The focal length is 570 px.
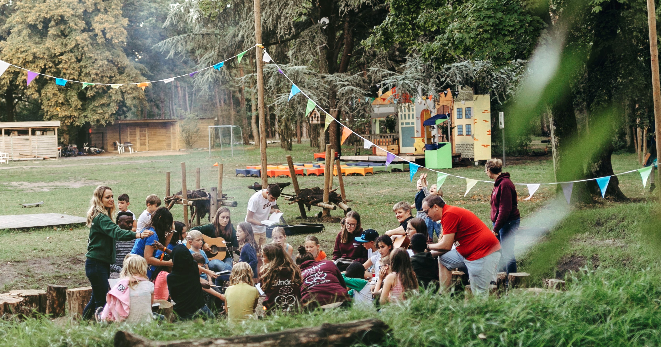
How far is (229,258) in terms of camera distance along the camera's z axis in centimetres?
675

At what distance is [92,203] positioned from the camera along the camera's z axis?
17.4 feet

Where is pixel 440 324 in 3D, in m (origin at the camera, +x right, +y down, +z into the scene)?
(0.73, 1.01, 3.79)

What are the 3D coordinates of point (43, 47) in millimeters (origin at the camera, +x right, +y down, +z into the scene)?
(-16375, -7184, 32281)

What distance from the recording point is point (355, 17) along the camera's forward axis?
76.3 ft

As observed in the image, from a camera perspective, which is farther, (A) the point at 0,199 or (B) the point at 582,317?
(A) the point at 0,199

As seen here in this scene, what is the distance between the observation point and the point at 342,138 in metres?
9.52

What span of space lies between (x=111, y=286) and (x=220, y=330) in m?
2.03

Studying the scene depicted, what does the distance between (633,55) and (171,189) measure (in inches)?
559

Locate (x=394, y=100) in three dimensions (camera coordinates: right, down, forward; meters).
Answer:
(2.51, -2.83, 22.09)

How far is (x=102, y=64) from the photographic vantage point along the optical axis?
1296 inches

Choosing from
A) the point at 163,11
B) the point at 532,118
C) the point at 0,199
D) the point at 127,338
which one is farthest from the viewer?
the point at 163,11

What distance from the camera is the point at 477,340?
356cm

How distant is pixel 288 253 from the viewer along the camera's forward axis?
20.4 feet

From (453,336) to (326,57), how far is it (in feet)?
70.5

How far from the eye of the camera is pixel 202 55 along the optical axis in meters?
31.6

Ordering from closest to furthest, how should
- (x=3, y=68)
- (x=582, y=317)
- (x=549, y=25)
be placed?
(x=582, y=317) → (x=3, y=68) → (x=549, y=25)

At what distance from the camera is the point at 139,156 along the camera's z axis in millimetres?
33219

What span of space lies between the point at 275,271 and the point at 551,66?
2712 mm

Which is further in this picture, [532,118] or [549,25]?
[549,25]

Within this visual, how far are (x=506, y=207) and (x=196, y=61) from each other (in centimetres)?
3655

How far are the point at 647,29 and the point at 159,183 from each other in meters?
14.7
